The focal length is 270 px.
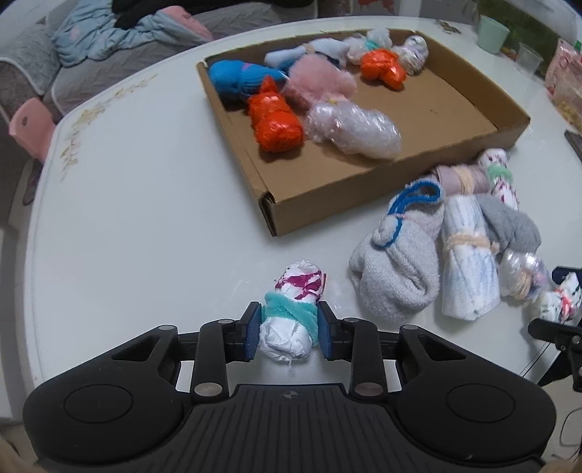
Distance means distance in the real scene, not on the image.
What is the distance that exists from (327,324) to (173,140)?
0.802 ft

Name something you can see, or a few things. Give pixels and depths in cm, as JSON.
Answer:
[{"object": "shallow cardboard box", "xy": [327, 189], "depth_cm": 16.3}]

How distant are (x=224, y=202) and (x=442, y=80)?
33.9 cm

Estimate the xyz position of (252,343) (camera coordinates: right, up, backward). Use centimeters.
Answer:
(-1.7, -4.3, -11.5)

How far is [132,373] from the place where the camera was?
0.06 m

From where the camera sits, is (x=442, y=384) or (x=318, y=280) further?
(x=318, y=280)

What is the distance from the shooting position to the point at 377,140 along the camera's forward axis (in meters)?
0.19

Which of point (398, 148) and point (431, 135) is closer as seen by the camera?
point (398, 148)

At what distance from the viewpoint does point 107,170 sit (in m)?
0.25

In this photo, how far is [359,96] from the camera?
0.851ft

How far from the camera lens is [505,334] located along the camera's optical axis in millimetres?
154

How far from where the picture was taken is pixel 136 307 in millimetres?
180

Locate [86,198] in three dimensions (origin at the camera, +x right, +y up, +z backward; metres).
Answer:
(-0.223, 0.053, -0.232)

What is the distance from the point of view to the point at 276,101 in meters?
0.21

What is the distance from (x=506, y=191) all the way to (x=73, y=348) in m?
0.40

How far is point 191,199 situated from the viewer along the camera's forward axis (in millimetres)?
218

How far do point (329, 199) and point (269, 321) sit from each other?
8.6 centimetres

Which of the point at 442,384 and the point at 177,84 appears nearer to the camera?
the point at 442,384
